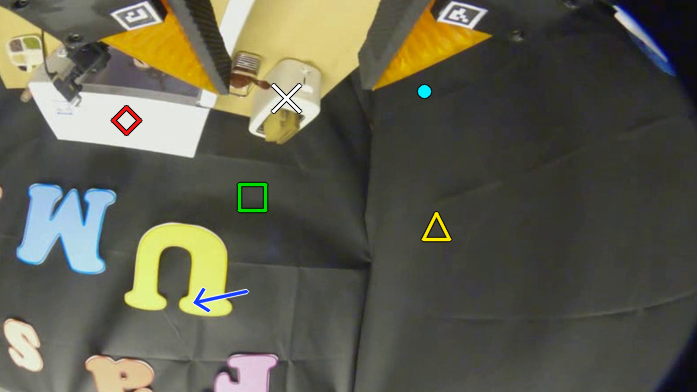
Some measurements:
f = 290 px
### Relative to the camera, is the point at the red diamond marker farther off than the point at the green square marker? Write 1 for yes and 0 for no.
0

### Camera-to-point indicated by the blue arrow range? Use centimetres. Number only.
76.8

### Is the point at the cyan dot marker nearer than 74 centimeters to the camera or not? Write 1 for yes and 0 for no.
0

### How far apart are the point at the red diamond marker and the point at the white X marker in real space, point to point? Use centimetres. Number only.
40.0

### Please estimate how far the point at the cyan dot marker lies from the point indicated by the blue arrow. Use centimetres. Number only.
116.2

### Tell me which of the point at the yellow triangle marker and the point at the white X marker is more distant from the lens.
point at the yellow triangle marker

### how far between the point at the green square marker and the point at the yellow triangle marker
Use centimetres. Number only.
62.7

